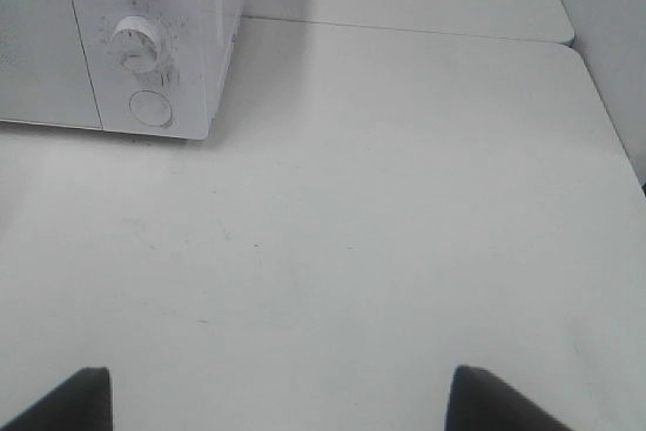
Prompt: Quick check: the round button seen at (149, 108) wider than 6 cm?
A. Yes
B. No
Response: B

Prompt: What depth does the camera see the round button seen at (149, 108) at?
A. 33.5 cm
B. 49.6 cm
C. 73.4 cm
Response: B

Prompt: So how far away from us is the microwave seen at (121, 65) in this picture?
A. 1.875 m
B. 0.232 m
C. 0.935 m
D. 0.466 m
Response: D

